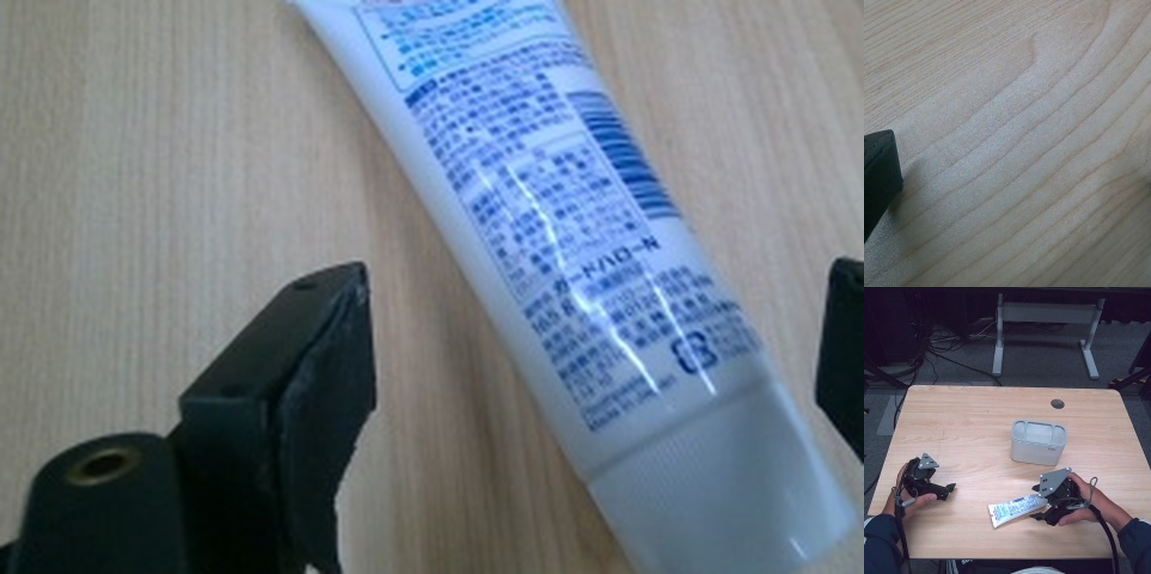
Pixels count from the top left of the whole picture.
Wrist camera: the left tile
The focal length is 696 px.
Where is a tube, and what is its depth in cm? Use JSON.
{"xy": [565, 240], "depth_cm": 12.1}
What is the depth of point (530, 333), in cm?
12.1
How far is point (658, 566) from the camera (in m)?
0.12
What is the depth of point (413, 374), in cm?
14.2
